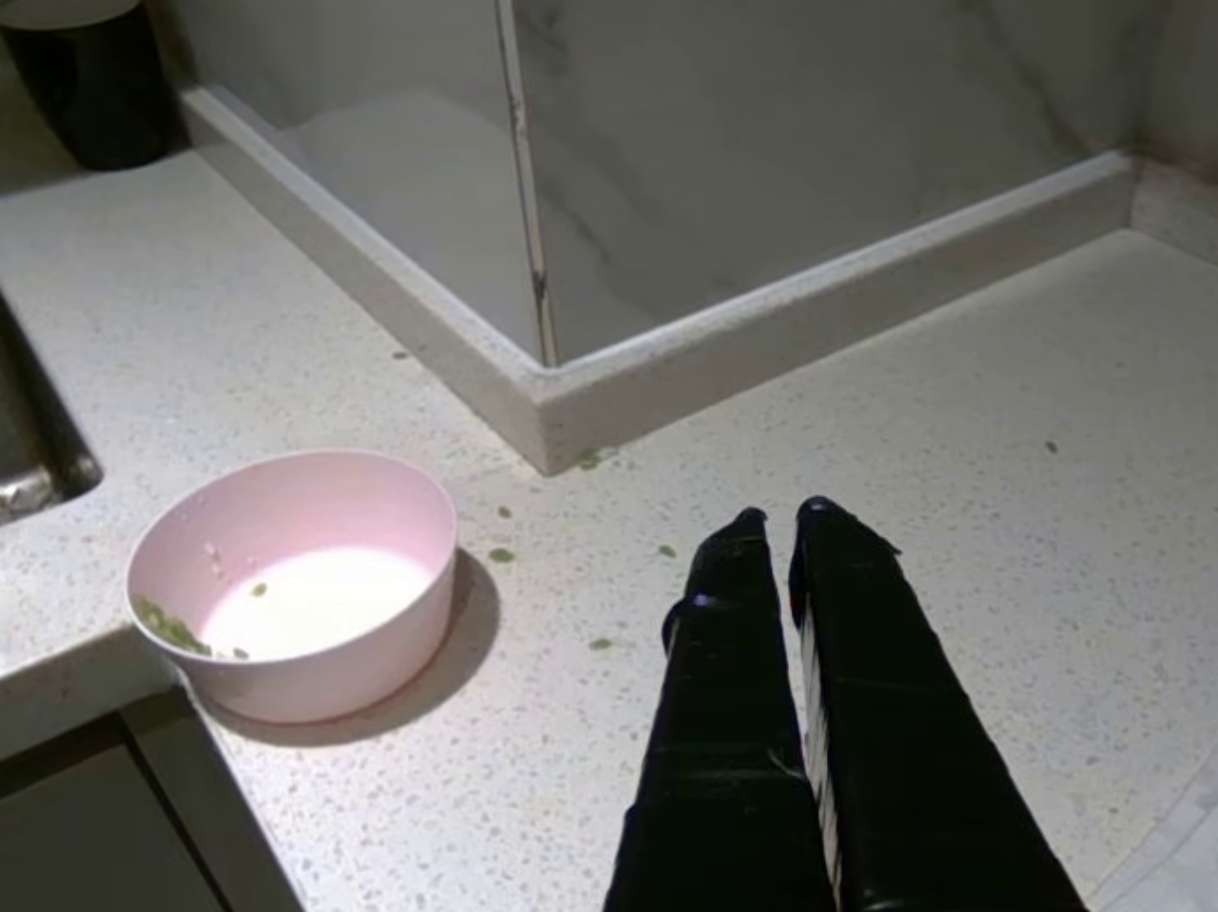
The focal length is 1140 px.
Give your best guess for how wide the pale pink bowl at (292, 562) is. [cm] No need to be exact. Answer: I'd say 12 centimetres.
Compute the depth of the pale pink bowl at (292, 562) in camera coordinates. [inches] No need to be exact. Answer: Roughly 19 inches from the viewpoint.
